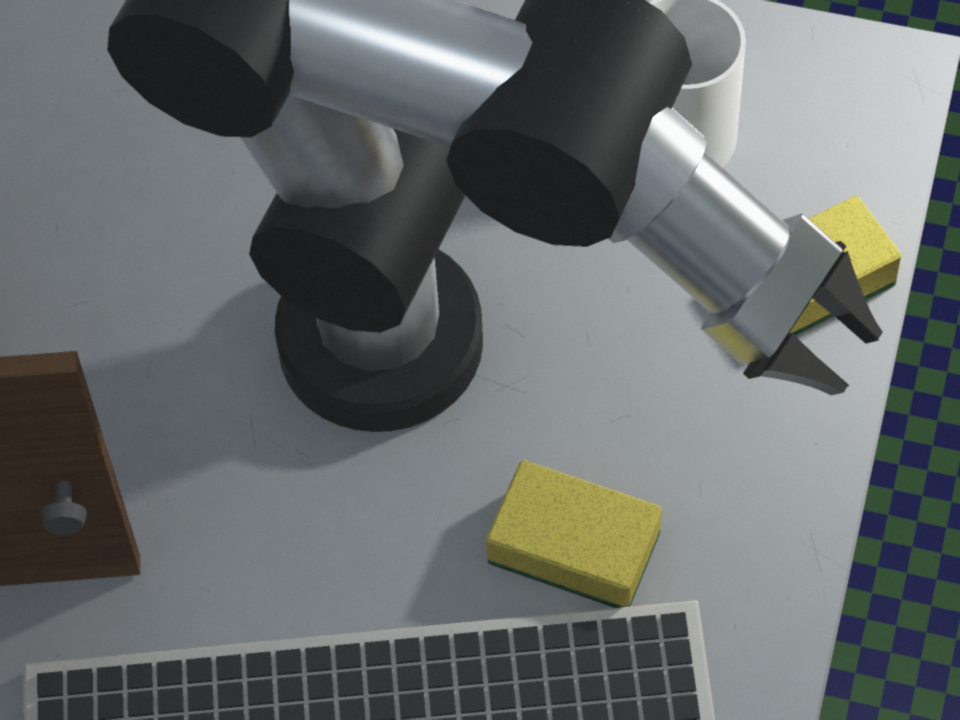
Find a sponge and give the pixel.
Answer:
(573, 535)

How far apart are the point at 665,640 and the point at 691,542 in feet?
0.262

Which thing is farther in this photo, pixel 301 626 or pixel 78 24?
pixel 78 24

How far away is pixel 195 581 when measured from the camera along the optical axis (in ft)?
5.888

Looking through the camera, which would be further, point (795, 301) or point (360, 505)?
point (360, 505)

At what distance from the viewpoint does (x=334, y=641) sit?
1.755m

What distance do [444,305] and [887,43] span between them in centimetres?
40.0

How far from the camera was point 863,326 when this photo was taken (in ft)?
5.397

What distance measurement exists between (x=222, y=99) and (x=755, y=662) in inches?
19.87

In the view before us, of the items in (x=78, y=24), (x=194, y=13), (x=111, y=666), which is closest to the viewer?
(x=194, y=13)

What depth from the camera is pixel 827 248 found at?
1.626 m

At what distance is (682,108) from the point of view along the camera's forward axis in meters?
1.862

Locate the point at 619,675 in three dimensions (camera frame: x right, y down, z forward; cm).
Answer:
(8.8, 19.9, 173.4)

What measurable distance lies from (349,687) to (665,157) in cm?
40.9

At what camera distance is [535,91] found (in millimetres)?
1539

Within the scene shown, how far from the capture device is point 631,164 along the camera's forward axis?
155.6 centimetres

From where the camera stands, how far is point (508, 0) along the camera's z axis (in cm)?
202.5

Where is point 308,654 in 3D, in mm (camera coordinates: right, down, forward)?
(-109, 187, 1748)
